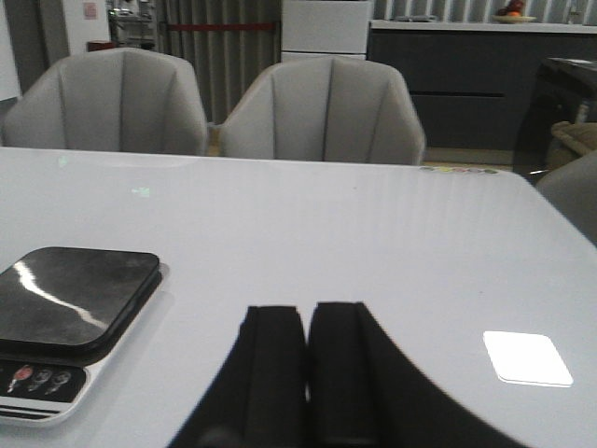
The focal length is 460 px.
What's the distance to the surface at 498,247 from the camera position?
~56.8 cm.
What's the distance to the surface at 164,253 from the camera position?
~54.2 cm.
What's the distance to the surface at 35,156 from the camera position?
~87.8 cm.
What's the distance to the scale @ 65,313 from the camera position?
~37.3 cm.
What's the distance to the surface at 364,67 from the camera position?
~112.7 cm.
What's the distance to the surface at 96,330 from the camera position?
~35.3 cm.
